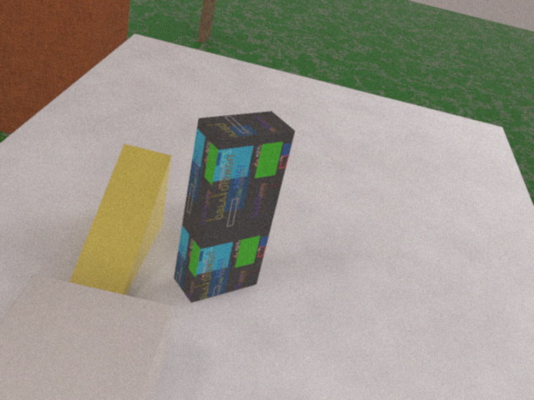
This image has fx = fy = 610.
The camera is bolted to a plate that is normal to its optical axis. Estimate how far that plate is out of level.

approx. 58°

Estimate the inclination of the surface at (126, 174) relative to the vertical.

approx. 59°

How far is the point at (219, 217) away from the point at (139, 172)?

approx. 11 cm

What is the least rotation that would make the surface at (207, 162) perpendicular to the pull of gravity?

approx. 90°

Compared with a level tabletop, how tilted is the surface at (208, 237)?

approx. 90°

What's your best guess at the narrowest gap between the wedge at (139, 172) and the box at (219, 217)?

approx. 3 cm

